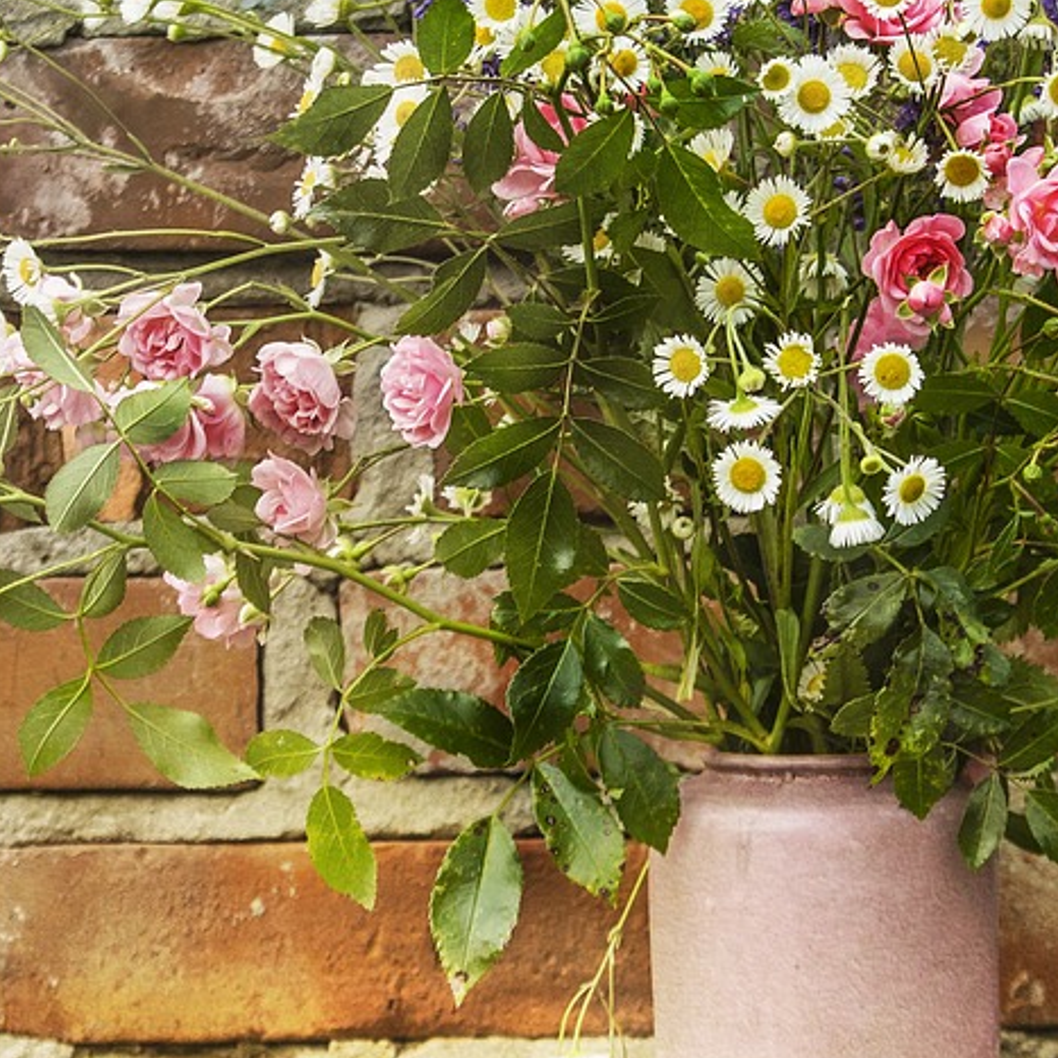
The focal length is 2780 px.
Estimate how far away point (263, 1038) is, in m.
0.839
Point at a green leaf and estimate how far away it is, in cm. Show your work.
Pixel: (474, 902)
Opposite edges: (456, 997), (490, 814)
Apparent size = √((490 − 456)² + (997 − 814)²) = 186 px
Real size ≈ 4.7 cm
Depth = focal length × real size ÷ apparent size = 2780 × 4.7 ÷ 186 = 70.2 cm
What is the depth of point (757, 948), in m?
0.714
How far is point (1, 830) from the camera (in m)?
0.838
